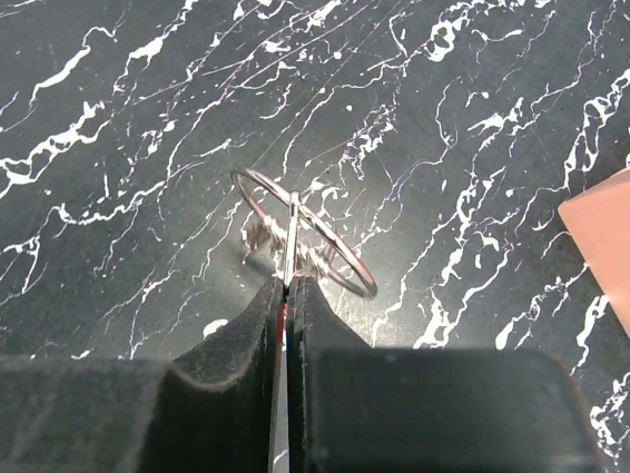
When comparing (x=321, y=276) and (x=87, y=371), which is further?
(x=321, y=276)

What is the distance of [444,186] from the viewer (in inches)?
14.43

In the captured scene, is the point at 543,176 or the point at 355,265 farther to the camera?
the point at 543,176

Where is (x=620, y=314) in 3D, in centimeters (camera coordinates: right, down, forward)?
(25.6, 6.5, 36.5)

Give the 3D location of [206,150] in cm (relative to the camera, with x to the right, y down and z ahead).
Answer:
(-8.5, -6.7, 34.3)

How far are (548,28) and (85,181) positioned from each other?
43.0 centimetres

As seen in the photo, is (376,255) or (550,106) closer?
(376,255)

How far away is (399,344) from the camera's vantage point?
34.0 centimetres

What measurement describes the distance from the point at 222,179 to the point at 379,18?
20.1cm

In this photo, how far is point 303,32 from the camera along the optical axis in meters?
0.371

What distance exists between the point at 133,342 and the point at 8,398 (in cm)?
30.5

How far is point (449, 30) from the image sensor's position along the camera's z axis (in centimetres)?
39.2

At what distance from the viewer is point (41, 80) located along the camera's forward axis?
1.093 ft

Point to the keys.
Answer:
(289,230)

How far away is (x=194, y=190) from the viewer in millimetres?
336

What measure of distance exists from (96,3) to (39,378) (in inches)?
15.91

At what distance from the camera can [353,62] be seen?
373 mm

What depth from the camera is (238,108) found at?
0.352 m
